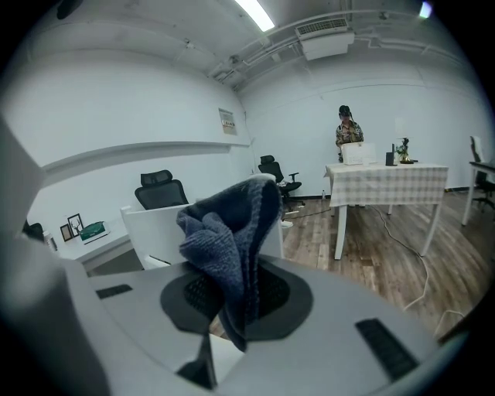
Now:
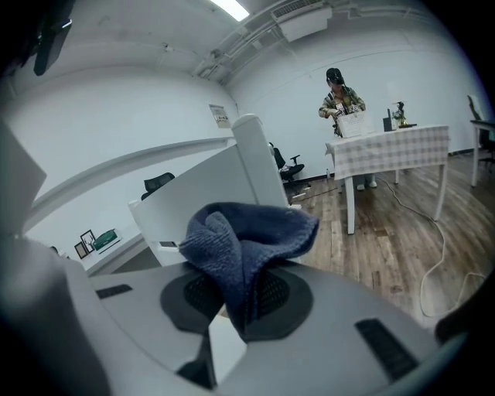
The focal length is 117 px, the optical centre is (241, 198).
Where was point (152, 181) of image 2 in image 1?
[149, 176]
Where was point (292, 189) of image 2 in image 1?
[286, 204]
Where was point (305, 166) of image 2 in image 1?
[302, 185]
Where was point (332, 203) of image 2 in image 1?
[324, 226]
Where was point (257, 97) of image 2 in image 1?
[267, 110]
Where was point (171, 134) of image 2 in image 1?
[176, 131]
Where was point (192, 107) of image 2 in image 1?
[201, 108]
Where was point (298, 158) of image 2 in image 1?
[297, 175]
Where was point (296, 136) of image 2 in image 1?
[298, 154]
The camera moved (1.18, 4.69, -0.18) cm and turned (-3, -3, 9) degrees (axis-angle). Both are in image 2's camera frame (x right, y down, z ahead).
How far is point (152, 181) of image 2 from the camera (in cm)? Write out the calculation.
Match in image 1: (149, 176)
Lens distortion: too large to triangulate
Depth ≈ 108.1 cm
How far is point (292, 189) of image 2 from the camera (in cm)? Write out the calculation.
Match in image 1: (286, 204)
Lens distortion: small
Without the rotation = (286, 204) rotated by (3, 3, -9) degrees = (293, 190)
Parallax in x = 293 - 292 = 1 px, too small to triangulate
Depth ≈ 221.0 cm
